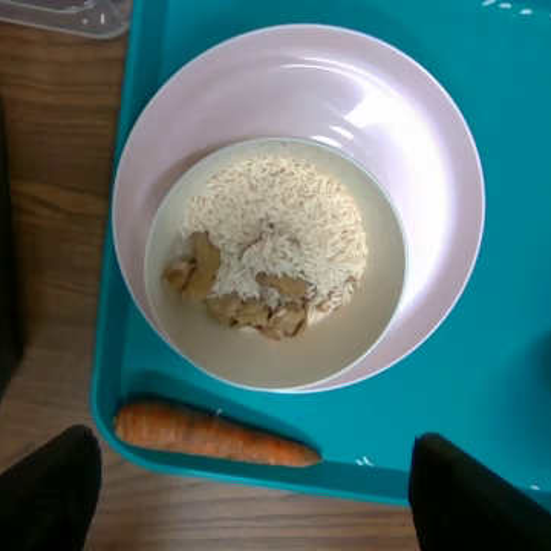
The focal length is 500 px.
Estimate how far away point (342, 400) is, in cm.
30.5
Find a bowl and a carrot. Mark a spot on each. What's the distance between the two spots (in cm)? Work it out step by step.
Bowl: at (253, 361), depth ≈ 25.9 cm
Carrot: at (155, 426), depth ≈ 27.7 cm
Offset across the image ≈ 6.7 cm
Depth offset = 27.7 - 25.9 = 1.8 cm
Total distance = √(offset across the image² + depth offset²) = √(6.7² + 1.8²) = 6.9 cm
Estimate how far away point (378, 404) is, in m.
0.307
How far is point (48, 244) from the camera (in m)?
0.273
